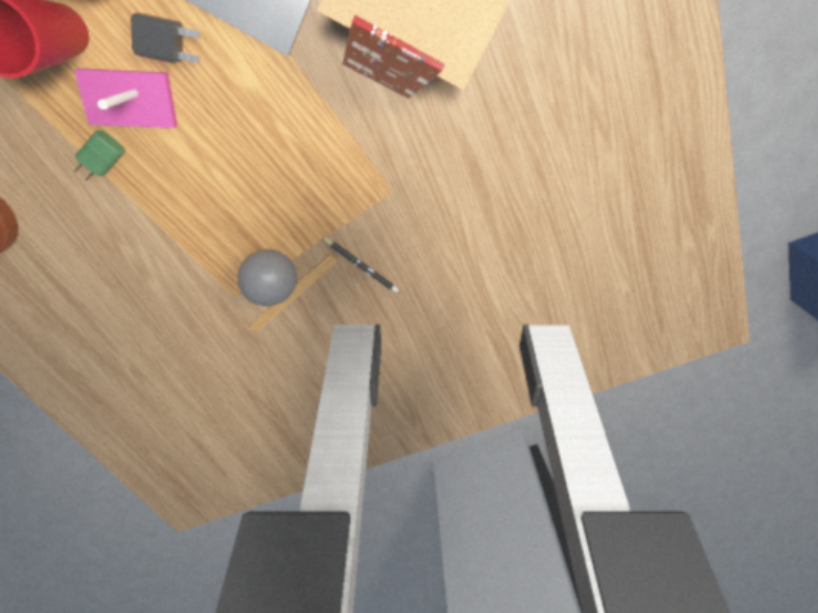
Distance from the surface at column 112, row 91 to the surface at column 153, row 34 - 8.0 cm
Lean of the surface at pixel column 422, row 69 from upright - 20 deg
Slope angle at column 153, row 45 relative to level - 0 deg
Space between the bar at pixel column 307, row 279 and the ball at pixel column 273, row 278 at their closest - 1.5 cm
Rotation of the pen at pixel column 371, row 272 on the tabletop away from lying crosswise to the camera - 41 deg
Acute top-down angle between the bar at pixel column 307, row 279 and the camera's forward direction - 51 deg
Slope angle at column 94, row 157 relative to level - 0 deg
